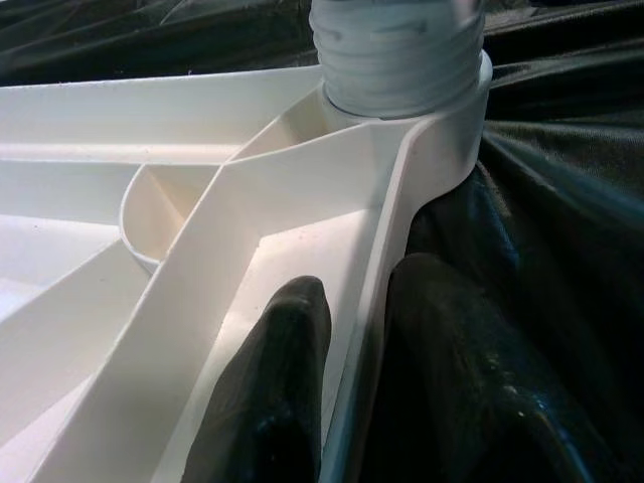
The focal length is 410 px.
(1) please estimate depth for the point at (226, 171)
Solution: Around 14.7cm.
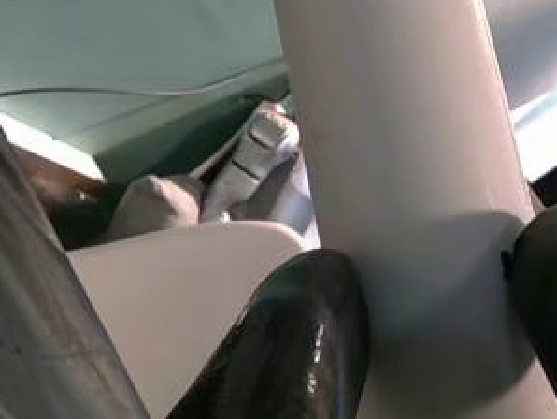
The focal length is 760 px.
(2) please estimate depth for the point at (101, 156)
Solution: Around 112.3cm.
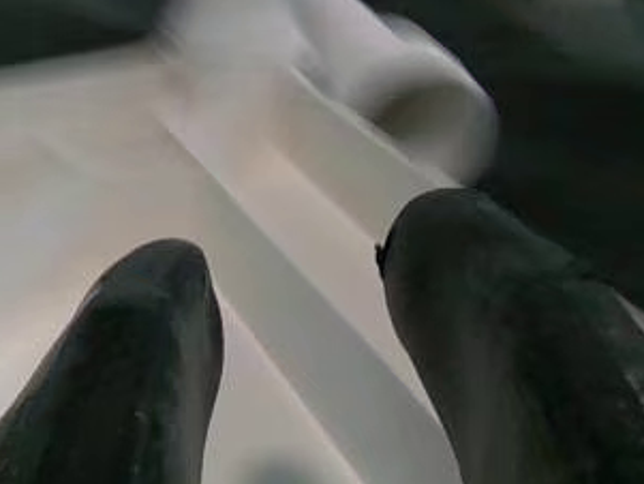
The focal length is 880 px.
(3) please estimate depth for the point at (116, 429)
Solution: Around 6.4cm.
